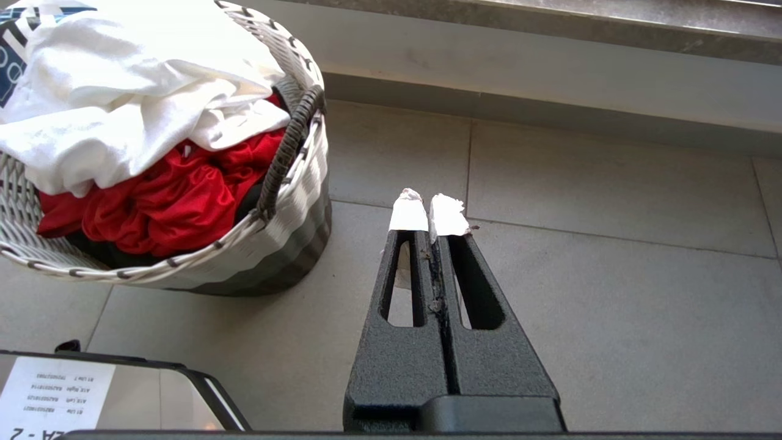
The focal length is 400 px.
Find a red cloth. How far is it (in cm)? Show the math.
Position in the image: (164, 212)
Endpoints: (155, 164), (186, 250)
Span in pixels = sqrt((186 - 155)^2 + (250 - 164)^2) = 91 px
True span: about 8.3 cm
Depth = focal length * true span / span in pixels = 400 * 8.3 / 91 = 36.5 cm
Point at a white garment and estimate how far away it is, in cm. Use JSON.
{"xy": [150, 75], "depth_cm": 33.7}
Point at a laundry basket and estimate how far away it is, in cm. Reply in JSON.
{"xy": [259, 260], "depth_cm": 46.7}
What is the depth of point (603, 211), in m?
0.779
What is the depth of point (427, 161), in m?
0.810
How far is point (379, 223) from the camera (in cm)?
75.4
